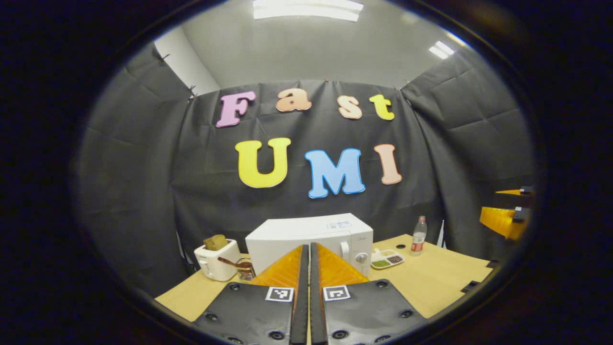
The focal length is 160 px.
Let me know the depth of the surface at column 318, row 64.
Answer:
176.9 centimetres.
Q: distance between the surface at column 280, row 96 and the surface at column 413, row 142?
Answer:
114.4 centimetres.
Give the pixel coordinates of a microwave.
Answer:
column 310, row 236
